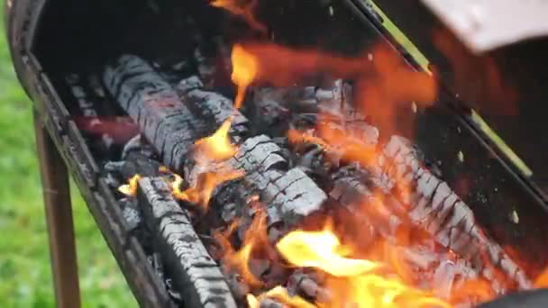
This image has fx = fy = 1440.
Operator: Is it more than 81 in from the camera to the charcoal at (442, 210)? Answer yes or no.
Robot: no
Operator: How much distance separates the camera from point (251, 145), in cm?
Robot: 173.5 cm
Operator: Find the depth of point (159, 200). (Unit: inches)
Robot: 65.0 in
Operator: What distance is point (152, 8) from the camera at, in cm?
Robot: 195.3 cm
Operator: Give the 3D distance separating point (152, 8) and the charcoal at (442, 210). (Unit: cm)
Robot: 55.7 cm
